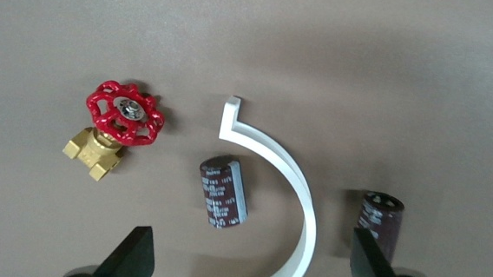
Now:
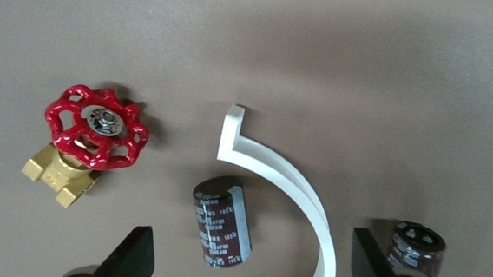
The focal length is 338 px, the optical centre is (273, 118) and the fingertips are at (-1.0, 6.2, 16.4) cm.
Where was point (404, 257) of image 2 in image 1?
[371, 217]
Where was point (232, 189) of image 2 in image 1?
[231, 163]
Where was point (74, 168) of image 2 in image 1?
[105, 147]
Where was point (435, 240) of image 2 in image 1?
[396, 204]
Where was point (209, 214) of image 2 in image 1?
[213, 183]
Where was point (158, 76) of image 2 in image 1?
[171, 74]
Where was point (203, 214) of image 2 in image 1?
[208, 183]
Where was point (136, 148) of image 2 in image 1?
[155, 130]
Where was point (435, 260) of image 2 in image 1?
[396, 220]
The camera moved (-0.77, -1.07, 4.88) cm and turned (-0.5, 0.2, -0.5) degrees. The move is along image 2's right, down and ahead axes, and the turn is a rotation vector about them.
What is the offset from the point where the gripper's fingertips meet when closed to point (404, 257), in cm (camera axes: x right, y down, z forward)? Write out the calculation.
Same point in image 1: (371, 217)
Lens distortion: small
With the camera's turn undone = (371, 217) rotated by (0.5, -0.2, 0.5) degrees = (369, 215)
Parallax in y = 215 - 257 = -42 px
Pixels from centre = 215 - 118 = 97 px
Depth = (focal length × move down - pixels from centre × move ahead) / parallax = (338 × (-1.07) - 97 × 4.88) / (-42) = (-361.66 - 473.36) / (-42) = -835.02 / (-42) = 19.9 cm
Right of the camera = (x - centre x) × depth / focal length = (404 - 273) × 19.9 / 338 = 7.7 cm
Down from the camera = (y - centre y) × depth / focal length = (257 - 118) × 19.9 / 338 = 8.2 cm
From the fingertips = (right, down, depth) - fingertips = (7.7, 8.2, 19.9) - (-1.0, 6.2, 16.4) = (8.7, 2.0, 3.5) cm
Between the fingers? no
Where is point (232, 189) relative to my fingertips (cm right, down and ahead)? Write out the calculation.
Same point in image 1: (231, 163)
Lens distortion: small
With the camera's turn undone = (231, 163) rotated by (0.5, -0.2, 0.5) degrees = (229, 160)
Parallax in y = 160 - 189 = -29 px
Pixels from centre = 160 - 118 = 42 px
Depth = (focal length × move down - pixels from centre × move ahead) / parallax = (338 × (-1.07) - 42 × 4.88) / (-29) = (-361.66 - 204.96) / (-29) = -566.62 / (-29) = 19.5 cm
Right of the camera = (x - centre x) × depth / focal length = (232 - 273) × 19.5 / 338 = -2.4 cm
Down from the camera = (y - centre y) × depth / focal length = (189 - 118) × 19.5 / 338 = 4.1 cm
From the fingertips = (right, down, depth) - fingertips = (-2.4, 4.1, 19.5) - (-1.0, 6.2, 16.4) = (-1.4, -2.1, 3.1) cm
Between the fingers? no
